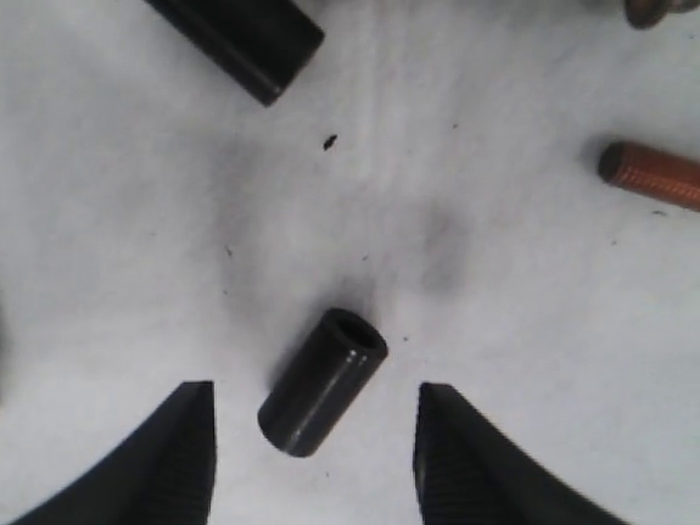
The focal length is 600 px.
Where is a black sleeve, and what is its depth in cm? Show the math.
Pixel: (323, 381)
Opposite edges: (274, 446), (366, 320)
Span in pixels = √((366 - 274)² + (446 - 320)²) = 156 px
Physical span ≈ 3.8 cm
Depth = focal length · physical span / span in pixels = 600 · 3.8 / 156 = 14.6 cm
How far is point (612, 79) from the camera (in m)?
0.13
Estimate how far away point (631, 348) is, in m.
0.15
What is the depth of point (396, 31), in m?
0.12
